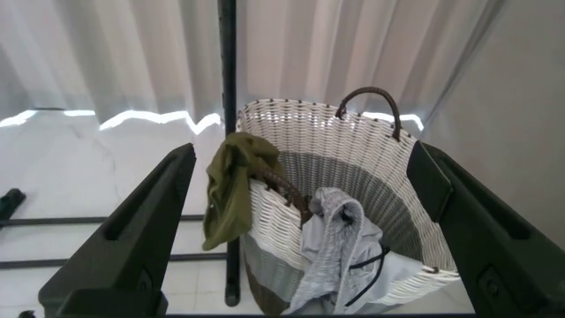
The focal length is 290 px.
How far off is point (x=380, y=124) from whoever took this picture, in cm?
About 62.6 cm.
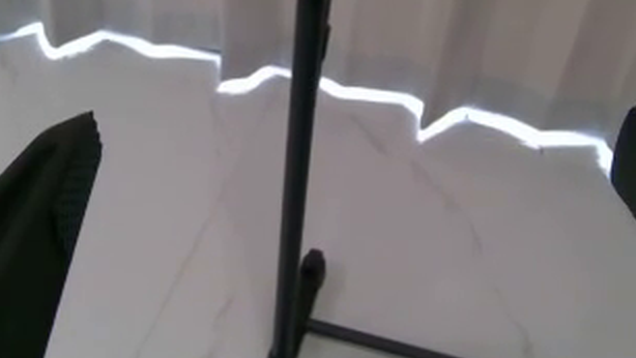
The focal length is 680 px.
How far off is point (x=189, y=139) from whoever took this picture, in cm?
About 126.2 cm.
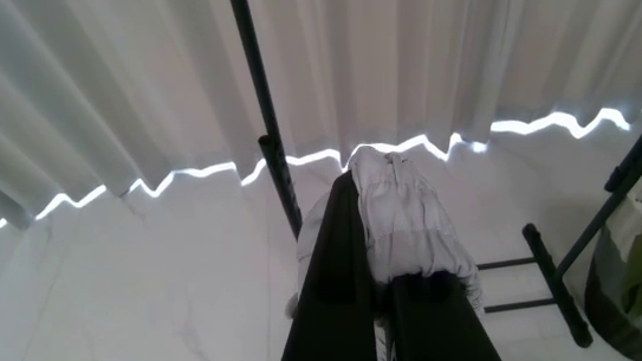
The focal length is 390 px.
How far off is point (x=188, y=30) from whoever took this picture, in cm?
About 119.3 cm.
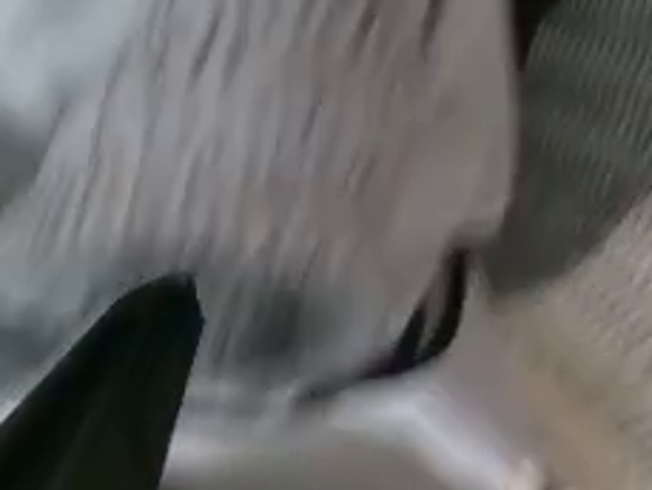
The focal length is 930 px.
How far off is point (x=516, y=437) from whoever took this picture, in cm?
About 24.4 cm.
